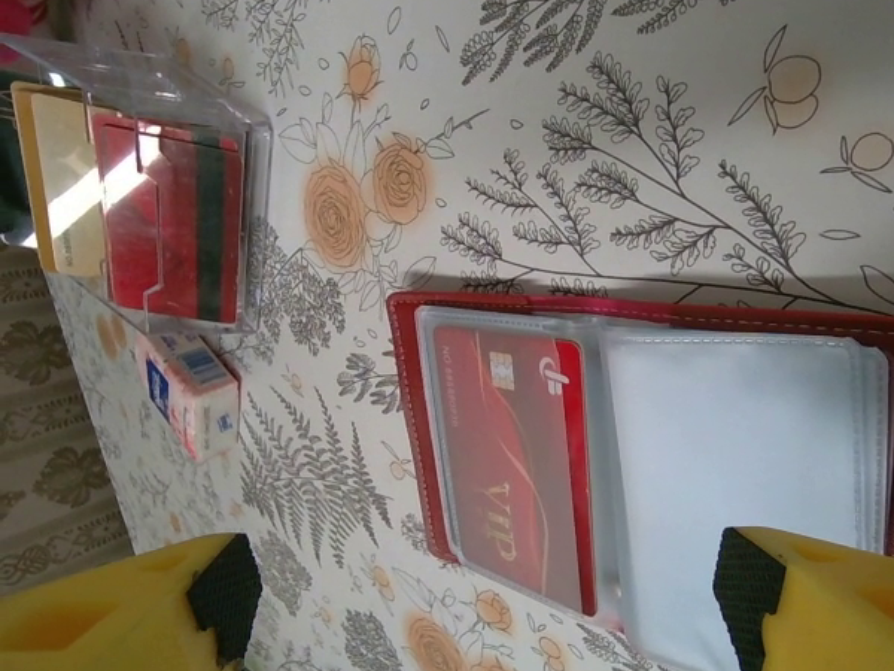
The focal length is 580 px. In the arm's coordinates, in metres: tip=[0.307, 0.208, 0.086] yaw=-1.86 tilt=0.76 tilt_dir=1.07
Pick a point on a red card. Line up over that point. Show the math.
Red card: pixel (511, 386)
Where the gripper would land: (671, 422)
Offset right in the image ≈ -0.046 m
Offset up in the image ≈ -0.002 m
Image right, in the arm's axes = (cos(yaw), sin(yaw)) = (cos(-1.86), sin(-1.86)) = (-0.285, -0.958)
Image up, in the arm's axes = (-sin(yaw), cos(yaw)) = (0.958, -0.285)
Move = offset right × image right + offset up × image up = -0.046 × (-0.285, -0.958) + (-0.002) × (0.958, -0.285) = (0.011, 0.045) m
New position = tip + move = (0.307, 0.208) + (0.011, 0.045) = (0.318, 0.253) m
Distance to move = √(0.011² + 0.045²) = 0.046 m
Lined up to begin with (within 0.02 m)? 0.046 ≥ 0.02, so no
